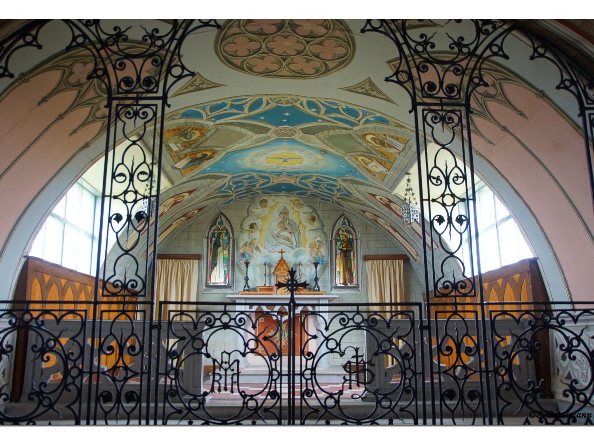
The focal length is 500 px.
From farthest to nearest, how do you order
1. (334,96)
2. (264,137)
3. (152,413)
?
1. (264,137)
2. (334,96)
3. (152,413)

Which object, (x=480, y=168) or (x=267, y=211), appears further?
(x=267, y=211)

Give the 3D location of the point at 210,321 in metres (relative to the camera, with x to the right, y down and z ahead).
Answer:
(-0.72, 0.82, 4.18)

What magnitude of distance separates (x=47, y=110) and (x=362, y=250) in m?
9.14

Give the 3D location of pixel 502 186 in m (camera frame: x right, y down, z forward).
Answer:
(2.76, -0.50, 6.76)

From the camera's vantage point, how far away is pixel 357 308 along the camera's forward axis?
4.30 m

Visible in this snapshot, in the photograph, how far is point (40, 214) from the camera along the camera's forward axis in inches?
253

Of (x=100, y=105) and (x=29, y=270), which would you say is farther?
(x=29, y=270)

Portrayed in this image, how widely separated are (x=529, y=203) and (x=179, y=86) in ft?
15.3

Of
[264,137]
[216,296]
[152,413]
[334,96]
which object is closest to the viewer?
[152,413]

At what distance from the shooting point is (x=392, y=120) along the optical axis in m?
7.18

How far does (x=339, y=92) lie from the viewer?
265 inches

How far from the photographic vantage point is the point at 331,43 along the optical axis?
5.66 metres

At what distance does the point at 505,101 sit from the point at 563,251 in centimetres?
198

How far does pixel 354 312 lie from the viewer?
14.1ft

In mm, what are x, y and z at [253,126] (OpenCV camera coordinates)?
(-728, -1603, 8364)

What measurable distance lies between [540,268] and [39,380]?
21.5 feet

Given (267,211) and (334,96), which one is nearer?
(334,96)

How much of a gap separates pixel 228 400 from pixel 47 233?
4282 mm

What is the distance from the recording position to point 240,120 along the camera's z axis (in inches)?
317

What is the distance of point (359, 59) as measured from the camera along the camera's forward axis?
19.4 ft

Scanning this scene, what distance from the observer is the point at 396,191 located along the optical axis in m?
10.3

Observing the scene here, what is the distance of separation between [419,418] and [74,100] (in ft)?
17.3
